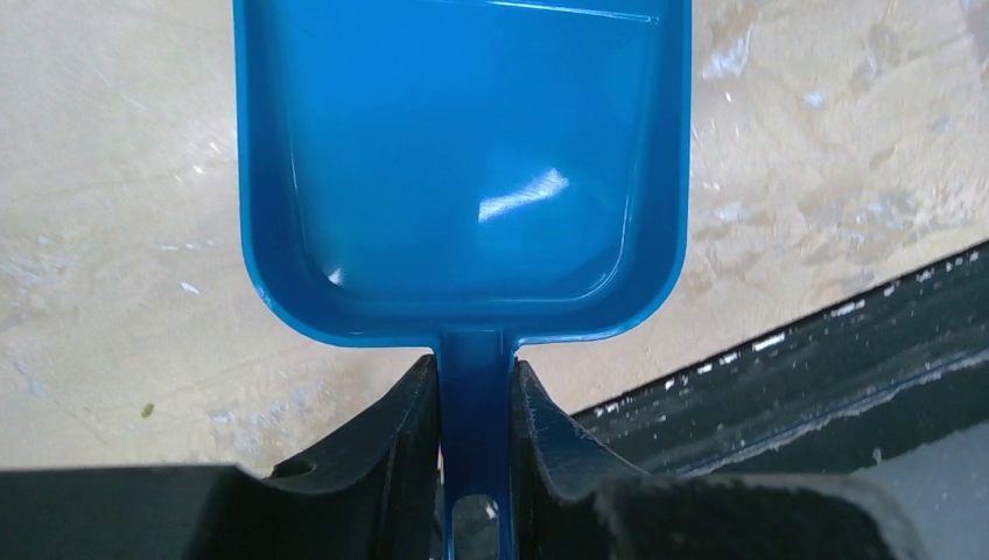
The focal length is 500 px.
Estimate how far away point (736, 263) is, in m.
0.25
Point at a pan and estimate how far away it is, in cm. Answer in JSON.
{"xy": [461, 152], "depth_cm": 14.6}
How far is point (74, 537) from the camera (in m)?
0.03
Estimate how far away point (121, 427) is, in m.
0.24
